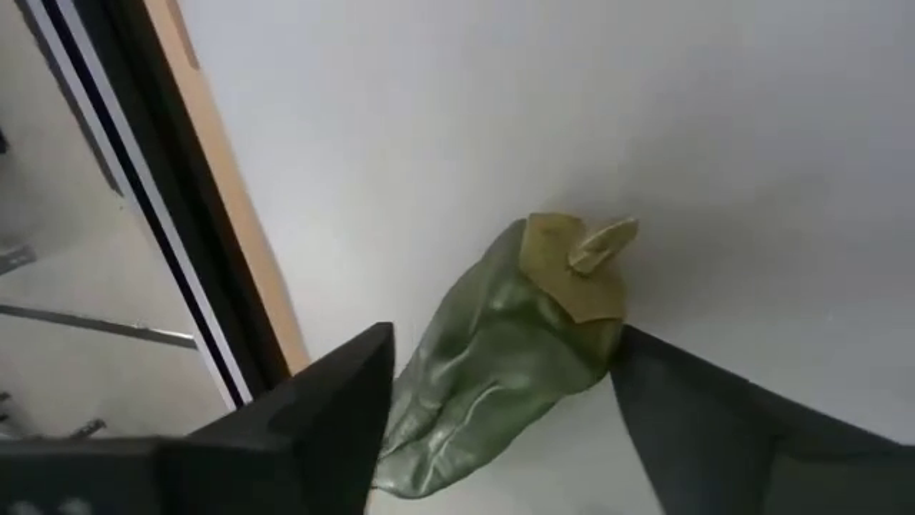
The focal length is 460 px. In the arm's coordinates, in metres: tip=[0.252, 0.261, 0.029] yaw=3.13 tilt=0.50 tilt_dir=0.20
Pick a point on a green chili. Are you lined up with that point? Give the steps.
Green chili: at (492, 351)
Going straight down, the gripper lands at: (504, 342)
Gap right in the picture ≈ 0.003 m
Gap up in the picture ≈ 0.007 m
Picture right, in the arm's axes = (cos(yaw), sin(yaw)) = (cos(3.13), sin(3.13)) = (-1.000, 0.012)
Picture up, in the arm's axes = (-sin(yaw), cos(yaw)) = (-0.012, -1.000)
Move = gap right × picture right + gap up × picture up = 0.003 × (-1.000, 0.012) + 0.007 × (-0.012, -1.000) = (-0.003, -0.007) m
New position = tip + move = (0.252, 0.261) + (-0.003, -0.007) = (0.249, 0.254) m
Distance to move = √((-0.003)² + (-0.007)²) = 0.008 m
Lined up (within 0.02 m)? 0.008 < 0.02, so yes
